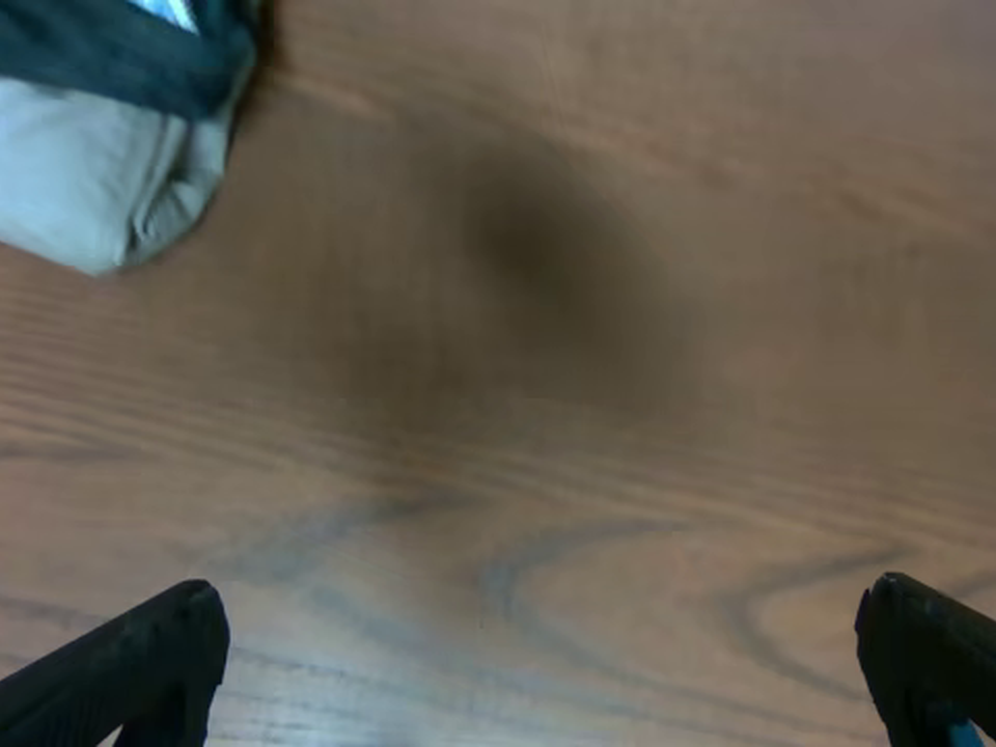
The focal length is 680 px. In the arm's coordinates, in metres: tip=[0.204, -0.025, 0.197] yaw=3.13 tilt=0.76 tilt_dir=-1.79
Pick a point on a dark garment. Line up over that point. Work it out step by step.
Dark garment: at (98, 48)
Spot straight below the gripper: (449, 583)
Error right in the picture: about -0.145 m
Error up in the picture: about 0.192 m
Picture right, in the arm's axes = (cos(yaw), sin(yaw)) = (cos(3.13), sin(3.13)) = (-1.000, 0.012)
Picture up, in the arm's axes = (-sin(yaw), cos(yaw)) = (-0.012, -1.000)
Move = error right * picture right + error up * picture up = -0.145 * (-1.000, 0.012) + 0.192 * (-0.012, -1.000) = (0.143, -0.194) m
Target = tip + move = (0.204, -0.025) + (0.143, -0.194) = (0.347, -0.219) m
Length of the move = sqrt(0.143^2 + (-0.194)^2) = 0.241 m
Lined up to begin with (within 0.02 m)? 0.241 >= 0.02, so no
